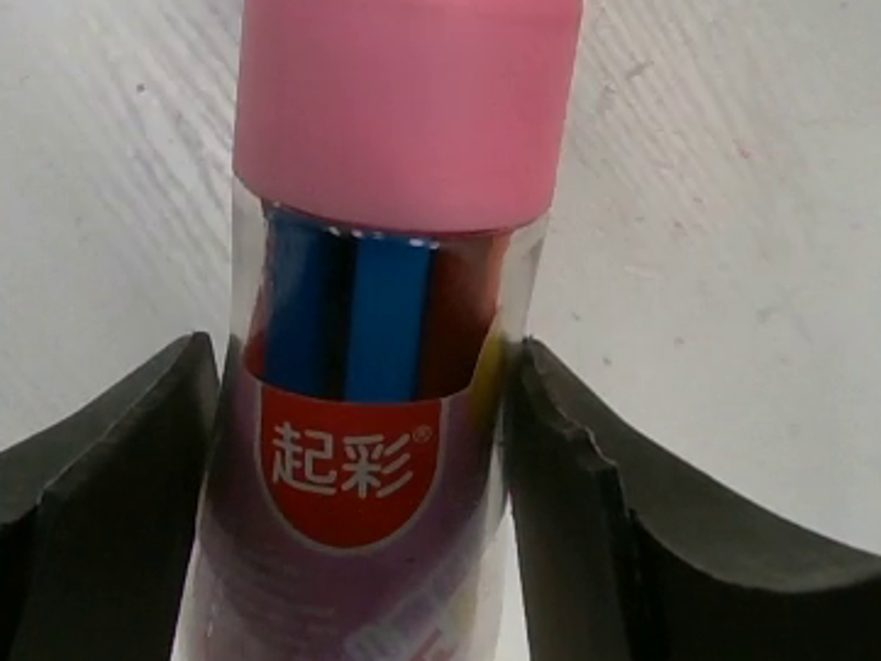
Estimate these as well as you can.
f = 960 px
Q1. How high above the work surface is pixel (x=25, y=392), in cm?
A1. 0.0cm.

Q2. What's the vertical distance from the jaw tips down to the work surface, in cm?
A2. 7.2cm.

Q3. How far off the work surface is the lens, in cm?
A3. 20.7cm.

